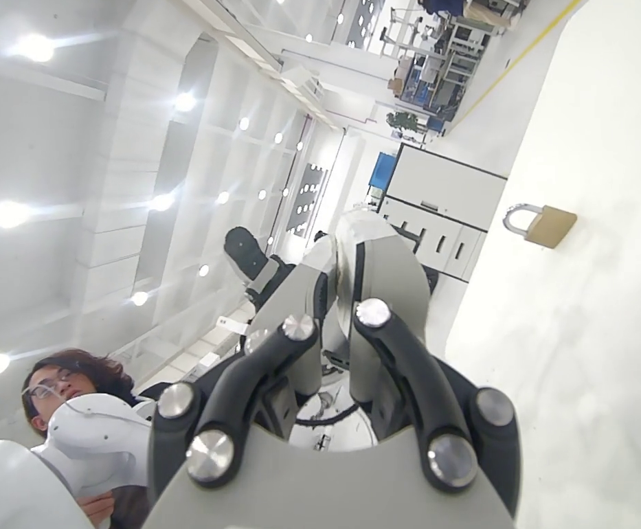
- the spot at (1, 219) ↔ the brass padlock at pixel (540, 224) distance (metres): 4.15
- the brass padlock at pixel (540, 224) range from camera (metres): 0.35
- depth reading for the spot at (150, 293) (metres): 5.68
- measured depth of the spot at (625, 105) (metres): 0.29
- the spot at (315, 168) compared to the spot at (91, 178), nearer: spot at (91, 178)
